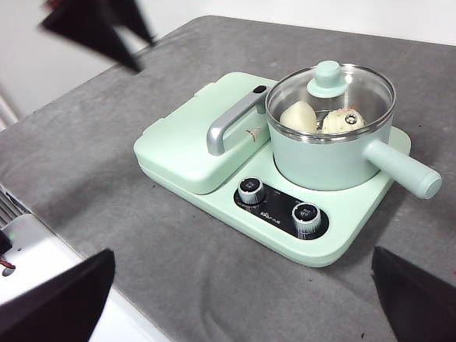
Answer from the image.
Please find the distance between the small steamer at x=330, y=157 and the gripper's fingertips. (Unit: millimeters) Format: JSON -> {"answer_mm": 305}
